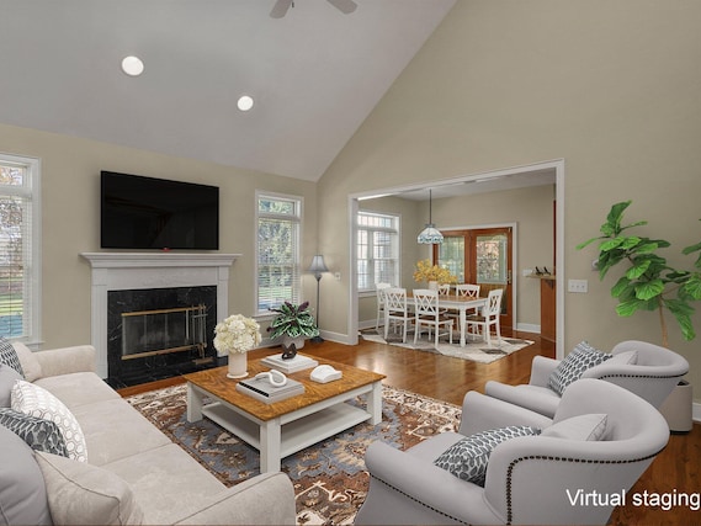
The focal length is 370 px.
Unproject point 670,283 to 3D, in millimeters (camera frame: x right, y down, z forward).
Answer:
(2908, 190, 3550)

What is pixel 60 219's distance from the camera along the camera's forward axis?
3.94m

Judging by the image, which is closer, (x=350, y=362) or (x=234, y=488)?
(x=234, y=488)

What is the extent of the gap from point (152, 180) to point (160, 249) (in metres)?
0.87

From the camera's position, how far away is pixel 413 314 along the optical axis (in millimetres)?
7518

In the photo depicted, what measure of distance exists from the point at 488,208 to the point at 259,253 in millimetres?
5153

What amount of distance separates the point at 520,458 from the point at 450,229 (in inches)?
319

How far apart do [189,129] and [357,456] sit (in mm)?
4194

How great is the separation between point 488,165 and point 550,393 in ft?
9.64

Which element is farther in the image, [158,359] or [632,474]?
[158,359]

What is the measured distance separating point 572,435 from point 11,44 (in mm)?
4811

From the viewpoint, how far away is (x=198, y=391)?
3.04m

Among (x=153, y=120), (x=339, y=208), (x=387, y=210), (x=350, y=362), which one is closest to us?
(x=153, y=120)

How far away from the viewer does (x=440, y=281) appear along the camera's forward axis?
6.76 m

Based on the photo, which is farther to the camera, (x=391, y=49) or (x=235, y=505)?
(x=391, y=49)

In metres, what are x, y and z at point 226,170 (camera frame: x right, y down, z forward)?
(-1.83, -1.35, 5.40)

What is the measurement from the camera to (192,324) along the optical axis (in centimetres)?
507

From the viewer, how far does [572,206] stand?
158 inches

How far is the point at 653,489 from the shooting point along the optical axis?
2.39 metres

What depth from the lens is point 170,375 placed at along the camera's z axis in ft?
14.5

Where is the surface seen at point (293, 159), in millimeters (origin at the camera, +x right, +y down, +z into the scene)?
(-912, -1649, 5933)

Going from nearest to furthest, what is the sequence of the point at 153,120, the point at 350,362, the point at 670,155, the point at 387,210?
the point at 670,155 < the point at 153,120 < the point at 350,362 < the point at 387,210

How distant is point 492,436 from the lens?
1.46 metres
